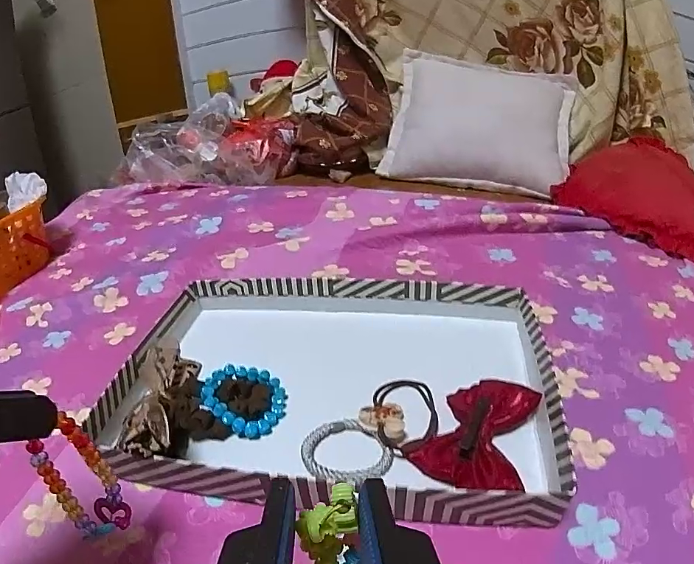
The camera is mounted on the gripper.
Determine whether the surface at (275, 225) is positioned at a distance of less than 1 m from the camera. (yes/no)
yes

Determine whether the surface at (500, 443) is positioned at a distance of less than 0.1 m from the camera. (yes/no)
no

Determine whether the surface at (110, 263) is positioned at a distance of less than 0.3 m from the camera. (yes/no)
no

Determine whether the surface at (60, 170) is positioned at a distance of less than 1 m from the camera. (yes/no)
no

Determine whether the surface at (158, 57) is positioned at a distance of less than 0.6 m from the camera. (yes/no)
no

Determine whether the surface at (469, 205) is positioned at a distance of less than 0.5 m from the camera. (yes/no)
no

